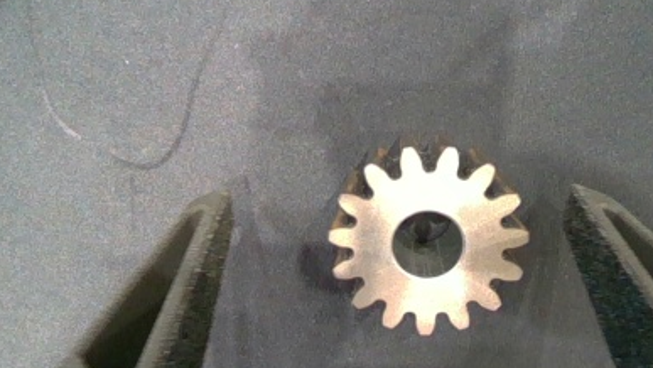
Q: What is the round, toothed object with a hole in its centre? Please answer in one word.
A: Gear
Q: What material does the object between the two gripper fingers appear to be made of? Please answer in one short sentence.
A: It appears to be made of metal.
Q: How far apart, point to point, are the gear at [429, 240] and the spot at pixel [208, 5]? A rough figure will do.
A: approx. 0.08 metres
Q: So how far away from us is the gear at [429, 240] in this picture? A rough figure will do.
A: approx. 0.12 metres
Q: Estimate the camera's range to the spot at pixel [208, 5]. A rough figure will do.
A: approx. 0.13 metres
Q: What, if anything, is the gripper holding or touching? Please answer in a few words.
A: It is not holding anything.
